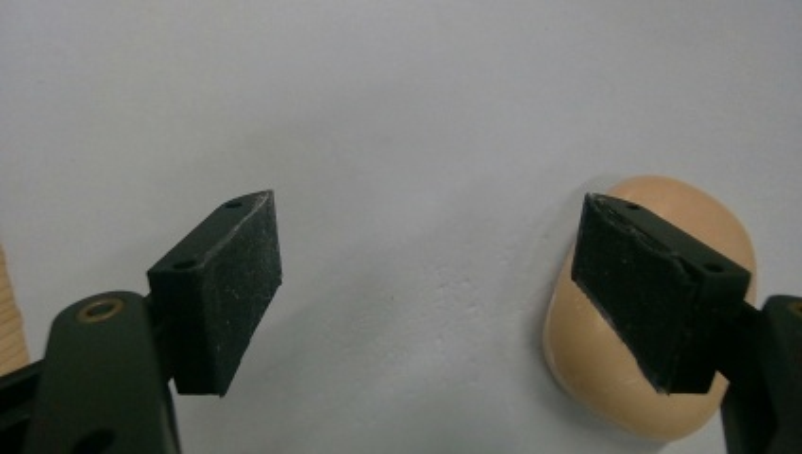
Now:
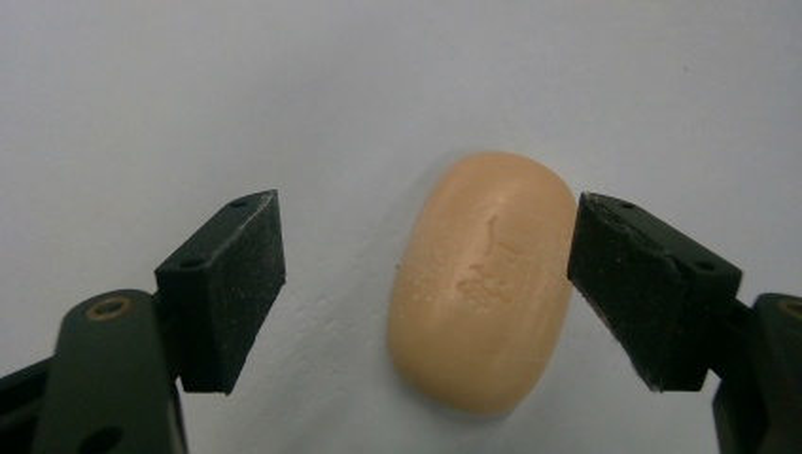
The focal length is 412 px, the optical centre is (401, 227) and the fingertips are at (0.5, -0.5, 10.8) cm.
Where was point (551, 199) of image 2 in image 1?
[709, 219]
